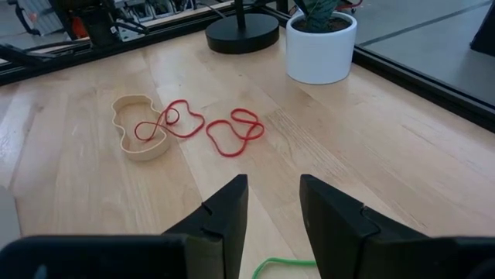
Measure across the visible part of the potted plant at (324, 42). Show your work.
Physical size ≈ 9.3 cm
Edge pixels: (286, 42), (354, 42)
Size in pixels = 354 − 286 = 68 px
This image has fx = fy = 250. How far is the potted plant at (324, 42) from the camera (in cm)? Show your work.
Depth = focal length × physical size ÷ size in pixels = 250 × 9.3 ÷ 68 = 34.2 cm
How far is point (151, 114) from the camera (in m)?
0.361
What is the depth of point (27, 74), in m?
0.497
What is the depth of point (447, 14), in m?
2.572
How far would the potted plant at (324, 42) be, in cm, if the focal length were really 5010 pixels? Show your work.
Depth = focal length × physical size ÷ size in pixels = 5010 × 9.3 ÷ 68 = 685.2 cm
